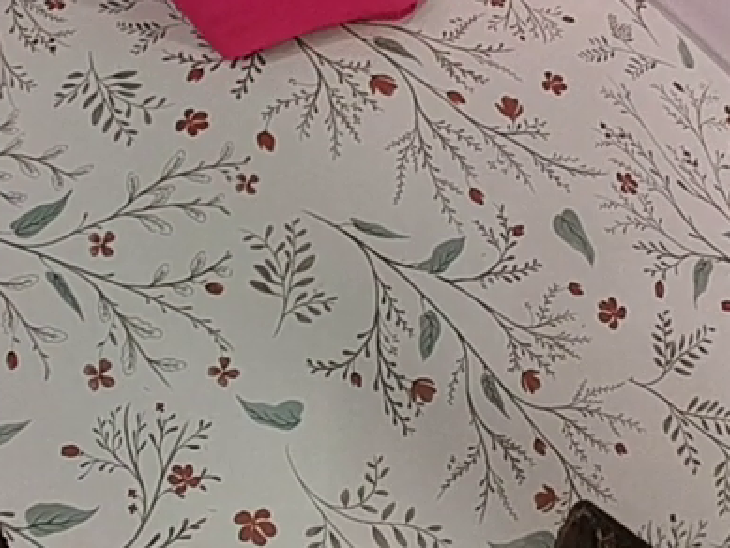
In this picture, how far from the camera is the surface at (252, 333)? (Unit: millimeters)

I'd say 278 mm.

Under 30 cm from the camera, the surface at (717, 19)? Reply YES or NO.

NO

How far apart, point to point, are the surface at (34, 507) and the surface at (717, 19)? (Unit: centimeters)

Straight line: 52.6 cm.

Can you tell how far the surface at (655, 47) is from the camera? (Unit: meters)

The camera is 0.397 m from the surface at (655, 47).

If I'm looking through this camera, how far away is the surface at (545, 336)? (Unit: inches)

The depth is 11.9 in.

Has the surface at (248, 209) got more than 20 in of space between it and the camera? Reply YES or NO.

NO

